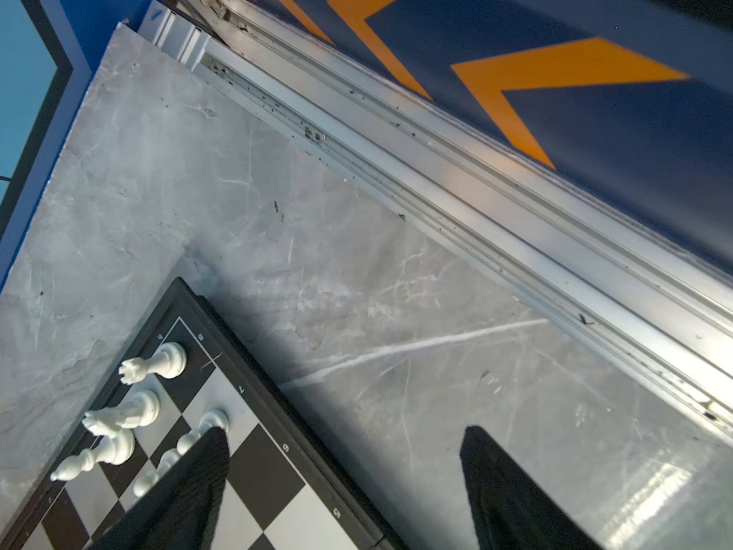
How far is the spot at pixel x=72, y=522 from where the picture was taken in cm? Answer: 19.0
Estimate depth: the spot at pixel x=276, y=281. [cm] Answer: 17.6
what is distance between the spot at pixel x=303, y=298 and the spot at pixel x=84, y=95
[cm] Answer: 24.4
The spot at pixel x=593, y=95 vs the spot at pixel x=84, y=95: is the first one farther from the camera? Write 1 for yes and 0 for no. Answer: 0
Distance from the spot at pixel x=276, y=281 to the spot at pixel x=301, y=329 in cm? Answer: 3.0
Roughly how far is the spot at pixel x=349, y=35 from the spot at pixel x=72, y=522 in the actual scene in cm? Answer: 34.3
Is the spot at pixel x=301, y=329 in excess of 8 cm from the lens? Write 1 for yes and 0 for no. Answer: 1
